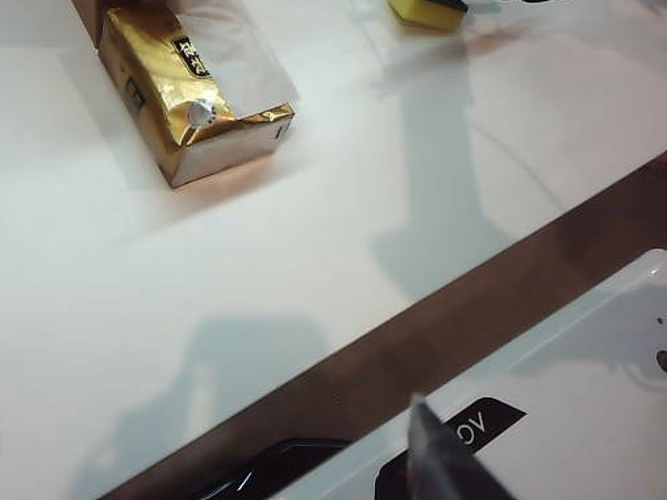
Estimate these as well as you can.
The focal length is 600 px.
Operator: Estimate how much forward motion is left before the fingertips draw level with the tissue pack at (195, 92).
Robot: around 347 millimeters
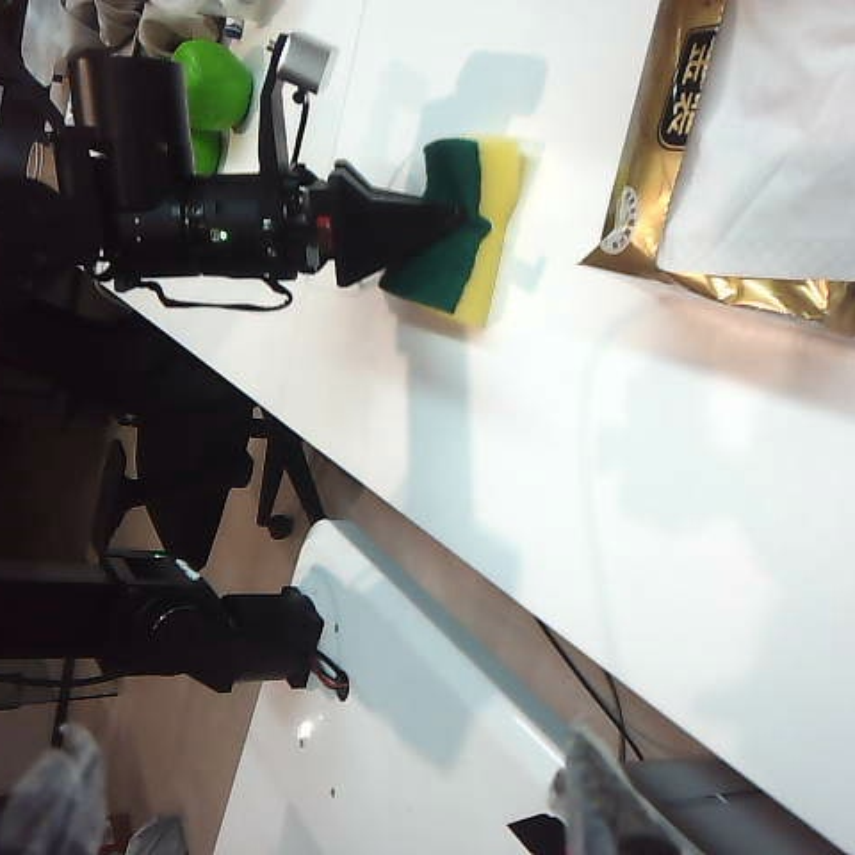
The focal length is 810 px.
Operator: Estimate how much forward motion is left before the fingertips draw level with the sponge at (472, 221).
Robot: around 389 millimeters
